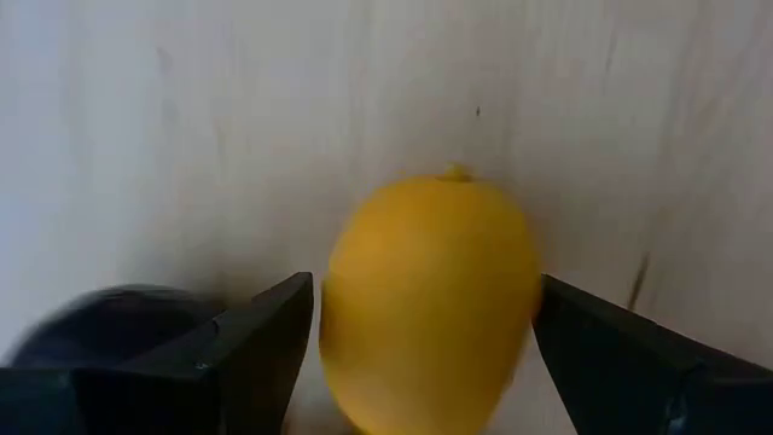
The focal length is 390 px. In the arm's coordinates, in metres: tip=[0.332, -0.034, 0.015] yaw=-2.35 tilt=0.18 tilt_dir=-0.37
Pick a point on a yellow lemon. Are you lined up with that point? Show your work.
Yellow lemon: at (429, 303)
Where the gripper would land: (426, 290)
Offset right in the picture ≈ 0.001 m
Offset up in the picture ≈ 0.005 m, after correcting for the viewing angle (in raw pixels, the point is below the landing spot)
Picture right, in the arm's axes = (cos(yaw), sin(yaw)) = (cos(-2.35), sin(-2.35)) = (-0.703, -0.711)
Picture up, in the arm's axes = (-sin(yaw), cos(yaw)) = (0.711, -0.703)
Move = offset right × picture right + offset up × picture up = 0.001 × (-0.703, -0.711) + 0.005 × (0.711, -0.703) = (0.003, -0.004) m
Goal = tip + move = (0.332, -0.034) + (0.003, -0.004) = (0.335, -0.038) m
Distance to move = √(0.003² + (-0.004)²) = 0.005 m
Lined up (within 0.02 m)? 0.005 < 0.02, so yes
